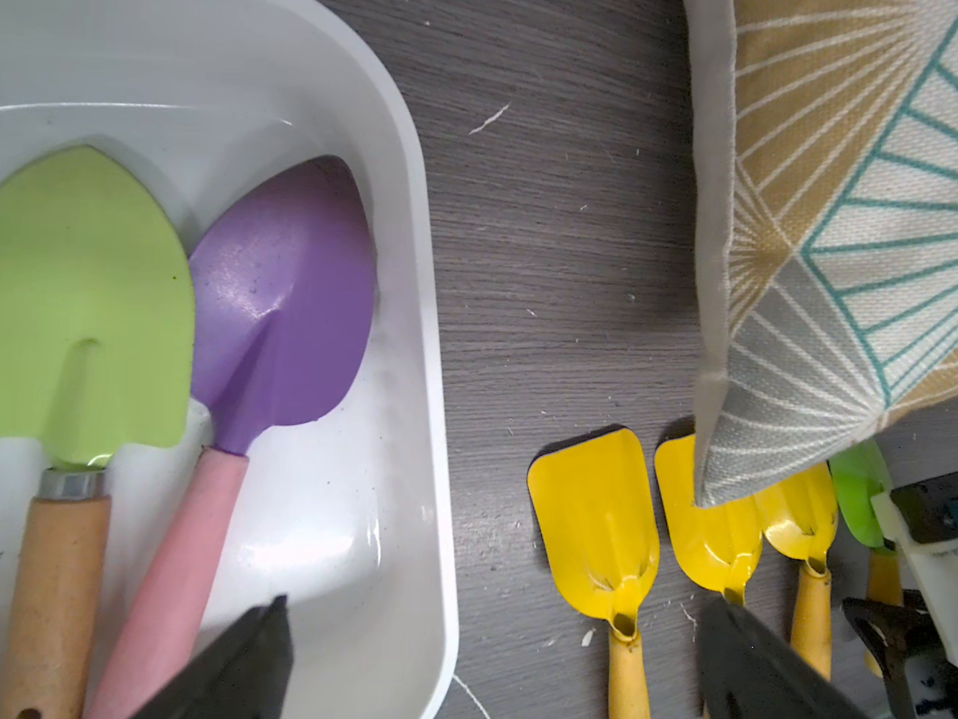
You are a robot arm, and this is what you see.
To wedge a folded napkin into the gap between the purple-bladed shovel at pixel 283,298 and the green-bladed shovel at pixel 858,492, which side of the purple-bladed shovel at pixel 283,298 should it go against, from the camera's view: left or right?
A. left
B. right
B
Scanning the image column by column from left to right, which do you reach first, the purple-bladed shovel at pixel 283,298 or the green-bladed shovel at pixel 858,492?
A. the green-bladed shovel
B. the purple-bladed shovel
B
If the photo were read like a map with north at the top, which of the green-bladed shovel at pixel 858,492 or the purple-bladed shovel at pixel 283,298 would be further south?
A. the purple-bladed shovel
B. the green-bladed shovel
B
